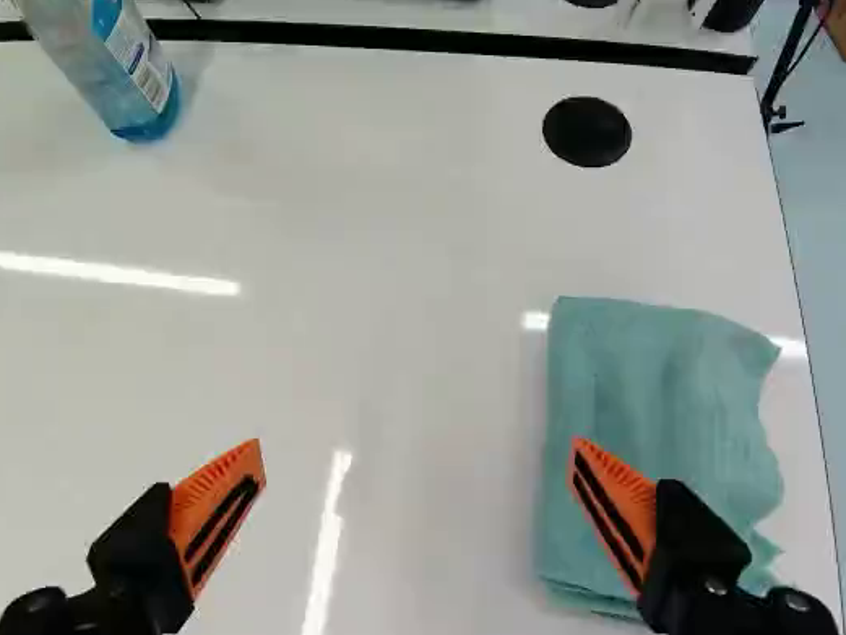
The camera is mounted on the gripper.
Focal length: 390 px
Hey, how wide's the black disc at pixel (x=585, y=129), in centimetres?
9.0 centimetres.
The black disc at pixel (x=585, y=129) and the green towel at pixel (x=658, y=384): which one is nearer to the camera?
The green towel.
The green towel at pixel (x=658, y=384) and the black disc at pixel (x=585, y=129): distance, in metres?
0.274 metres.
